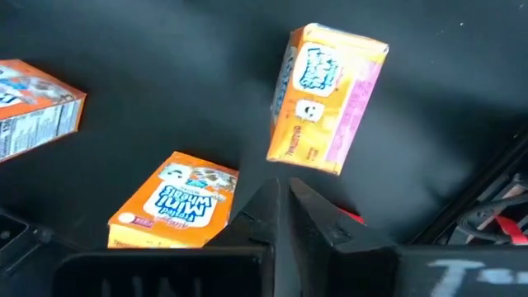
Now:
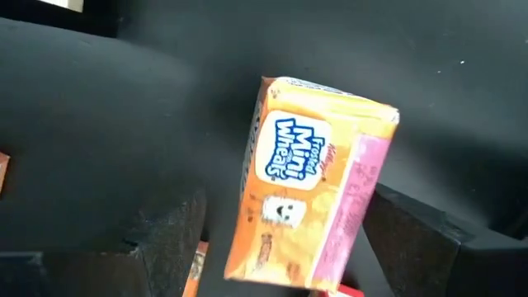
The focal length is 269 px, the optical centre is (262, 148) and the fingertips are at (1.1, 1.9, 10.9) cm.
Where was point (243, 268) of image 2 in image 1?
[280, 151]
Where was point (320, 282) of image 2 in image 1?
[329, 163]
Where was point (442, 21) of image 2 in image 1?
out of view
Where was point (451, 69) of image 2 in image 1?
[453, 31]
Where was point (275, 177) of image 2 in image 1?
[306, 87]
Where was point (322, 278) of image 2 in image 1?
[331, 160]
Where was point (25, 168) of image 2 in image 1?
[97, 105]
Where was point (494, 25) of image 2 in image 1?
out of view
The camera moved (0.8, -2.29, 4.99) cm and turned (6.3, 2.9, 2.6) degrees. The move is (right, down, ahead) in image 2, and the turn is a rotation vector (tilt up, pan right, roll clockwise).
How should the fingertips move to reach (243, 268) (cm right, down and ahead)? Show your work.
In image 1: (280, 151)
Lens distortion: small
Corrected for the turn = (280, 151) rotated by (-6.3, -2.9, -2.6) degrees = (267, 180)
Shift in y = 180 - 268 = -88 px
Pixels from centre = 180 - 148 = 32 px
Depth = (focal length × move down - pixels from centre × move ahead) / shift = (269 × (-2.29) - 32 × 4.99) / (-88) = (-616.01 - 159.68) / (-88) = -775.69 / (-88) = 8.8 cm
Right of the camera = (x - centre x) × depth / focal length = (243 - 262) × 8.8 / 269 = -0.6 cm
Down from the camera = (y - centre y) × depth / focal length = (268 - 148) × 8.8 / 269 = 3.9 cm
From the fingertips = (right, down, depth) - fingertips = (-0.6, 3.9, 8.8) - (1.1, 1.9, 10.9) = (-1.7, 2.0, -2.1) cm
Between the fingers? maybe
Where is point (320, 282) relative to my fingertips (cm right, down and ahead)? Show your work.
In image 1: (329, 163)
Lens distortion: small
Corrected for the turn = (329, 163) rotated by (-6.3, -2.9, -2.6) degrees = (317, 190)
Shift in y = 190 - 282 = -92 px
Pixels from centre = 190 - 148 = 42 px
Depth = (focal length × move down - pixels from centre × move ahead) / shift = (269 × (-2.29) - 42 × 4.99) / (-92) = (-616.01 - 209.58) / (-92) = -825.59 / (-92) = 9.0 cm
Right of the camera = (x - centre x) × depth / focal length = (320 - 262) × 9.0 / 269 = 1.9 cm
Down from the camera = (y - centre y) × depth / focal length = (282 - 148) × 9.0 / 269 = 4.5 cm
From the fingertips = (right, down, depth) - fingertips = (1.9, 4.5, 9.0) - (1.1, 1.9, 10.9) = (0.8, 2.6, -1.9) cm
Between the fingers? no
